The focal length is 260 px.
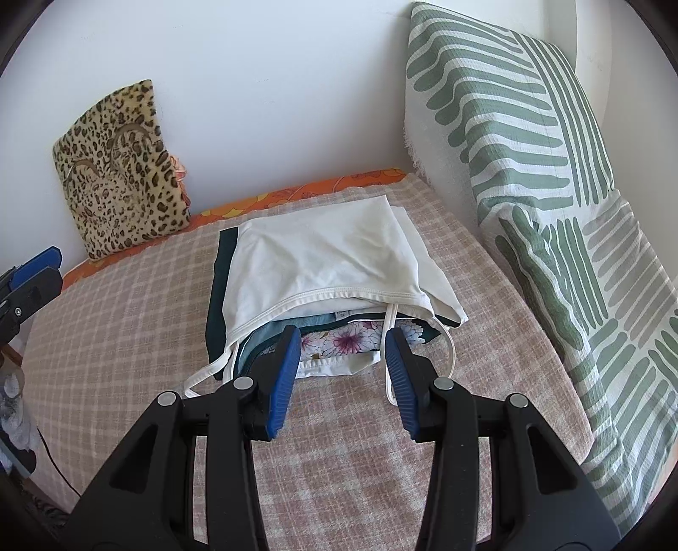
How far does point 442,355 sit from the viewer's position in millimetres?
258

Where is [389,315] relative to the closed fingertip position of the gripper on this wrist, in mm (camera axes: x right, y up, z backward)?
(46, -8, -116)

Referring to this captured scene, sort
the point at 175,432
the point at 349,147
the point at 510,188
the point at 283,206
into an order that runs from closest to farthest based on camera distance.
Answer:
1. the point at 175,432
2. the point at 510,188
3. the point at 283,206
4. the point at 349,147

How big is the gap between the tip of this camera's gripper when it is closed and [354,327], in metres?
0.116

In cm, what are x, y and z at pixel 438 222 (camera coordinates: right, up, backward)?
(16.1, 7.5, -40.4)

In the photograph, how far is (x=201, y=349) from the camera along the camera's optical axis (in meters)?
0.288

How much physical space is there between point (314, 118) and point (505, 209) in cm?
42.4

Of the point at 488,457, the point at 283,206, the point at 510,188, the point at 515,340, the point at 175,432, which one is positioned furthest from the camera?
the point at 283,206

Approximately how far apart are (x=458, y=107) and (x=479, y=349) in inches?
16.23

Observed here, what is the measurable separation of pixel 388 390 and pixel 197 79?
0.629 m

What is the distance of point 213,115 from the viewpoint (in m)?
0.442

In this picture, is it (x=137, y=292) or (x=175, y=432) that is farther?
(x=137, y=292)

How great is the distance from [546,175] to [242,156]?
0.646m

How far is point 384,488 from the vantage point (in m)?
0.173

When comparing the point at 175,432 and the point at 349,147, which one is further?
the point at 349,147

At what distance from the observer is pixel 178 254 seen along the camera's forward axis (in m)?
0.419

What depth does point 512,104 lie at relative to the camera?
1.118 ft

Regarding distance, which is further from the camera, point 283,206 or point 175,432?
point 283,206

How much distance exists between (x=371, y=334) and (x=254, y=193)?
1.596 ft

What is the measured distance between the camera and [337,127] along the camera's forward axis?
528 millimetres

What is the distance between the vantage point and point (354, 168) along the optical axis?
60.3cm

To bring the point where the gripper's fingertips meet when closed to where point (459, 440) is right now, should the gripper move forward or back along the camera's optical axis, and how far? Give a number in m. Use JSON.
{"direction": "back", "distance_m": 0.079}

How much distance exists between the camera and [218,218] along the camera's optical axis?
49.3cm

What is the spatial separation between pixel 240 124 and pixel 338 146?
23.0 centimetres

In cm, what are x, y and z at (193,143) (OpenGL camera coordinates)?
(-32.7, 27.9, -46.7)

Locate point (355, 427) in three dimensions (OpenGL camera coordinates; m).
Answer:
(0.015, -0.152, -0.218)

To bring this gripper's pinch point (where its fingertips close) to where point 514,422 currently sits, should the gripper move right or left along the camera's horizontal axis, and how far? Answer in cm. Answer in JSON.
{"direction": "right", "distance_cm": 4.9}
